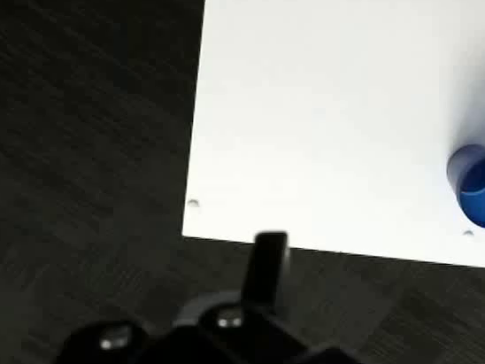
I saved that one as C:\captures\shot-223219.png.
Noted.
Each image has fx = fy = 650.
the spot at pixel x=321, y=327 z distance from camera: 146 cm
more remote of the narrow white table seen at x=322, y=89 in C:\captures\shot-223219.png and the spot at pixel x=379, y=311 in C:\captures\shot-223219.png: the spot at pixel x=379, y=311 in C:\captures\shot-223219.png
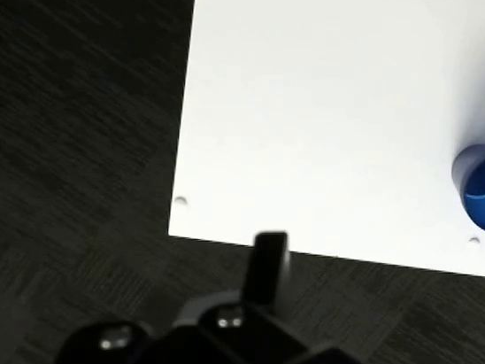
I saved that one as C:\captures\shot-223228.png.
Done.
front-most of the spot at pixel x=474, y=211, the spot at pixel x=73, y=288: the spot at pixel x=474, y=211
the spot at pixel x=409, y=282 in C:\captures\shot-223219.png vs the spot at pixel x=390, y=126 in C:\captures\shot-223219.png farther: the spot at pixel x=409, y=282 in C:\captures\shot-223219.png
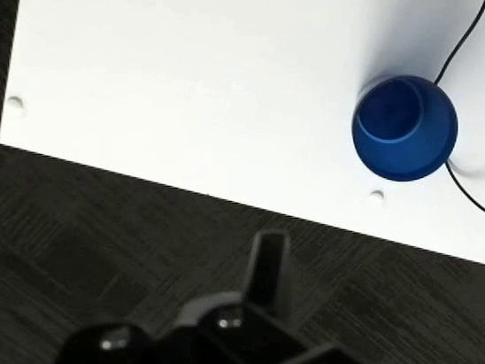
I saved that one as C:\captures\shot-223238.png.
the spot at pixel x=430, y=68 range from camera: 51 cm
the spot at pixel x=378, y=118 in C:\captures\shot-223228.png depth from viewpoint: 62 cm
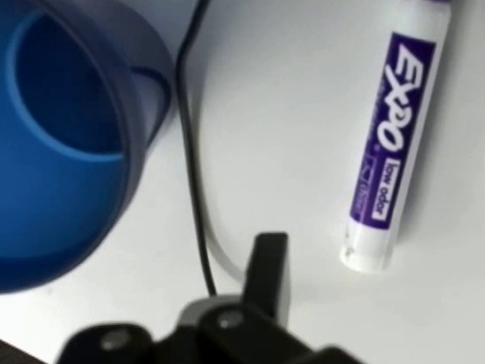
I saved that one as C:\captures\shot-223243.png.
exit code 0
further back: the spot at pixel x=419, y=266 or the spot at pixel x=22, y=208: the spot at pixel x=419, y=266
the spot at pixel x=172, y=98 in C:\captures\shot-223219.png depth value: 131 cm
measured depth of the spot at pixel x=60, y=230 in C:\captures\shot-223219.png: 140 cm
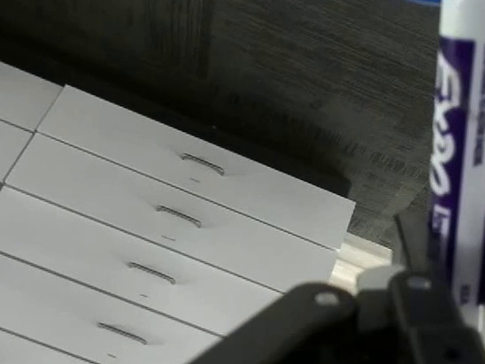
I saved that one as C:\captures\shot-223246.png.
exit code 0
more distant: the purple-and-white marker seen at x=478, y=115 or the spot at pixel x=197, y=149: the spot at pixel x=197, y=149
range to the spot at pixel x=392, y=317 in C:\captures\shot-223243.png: 25 cm
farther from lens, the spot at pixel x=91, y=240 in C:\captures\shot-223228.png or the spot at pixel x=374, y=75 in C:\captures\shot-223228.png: the spot at pixel x=91, y=240 in C:\captures\shot-223228.png
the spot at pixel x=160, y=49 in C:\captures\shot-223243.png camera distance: 22 cm
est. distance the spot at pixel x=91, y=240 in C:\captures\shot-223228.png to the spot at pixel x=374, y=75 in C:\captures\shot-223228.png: 89 cm
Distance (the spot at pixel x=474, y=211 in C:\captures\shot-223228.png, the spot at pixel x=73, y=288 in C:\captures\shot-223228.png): 101 cm
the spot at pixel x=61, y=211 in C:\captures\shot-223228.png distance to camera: 135 cm
